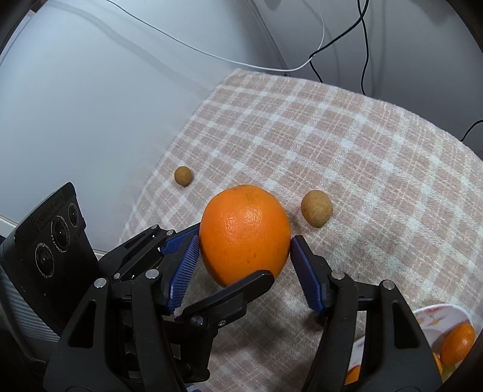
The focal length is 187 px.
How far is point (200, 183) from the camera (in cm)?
24.2
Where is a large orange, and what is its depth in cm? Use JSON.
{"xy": [244, 232], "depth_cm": 10.0}
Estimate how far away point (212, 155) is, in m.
0.250
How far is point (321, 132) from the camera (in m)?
0.184
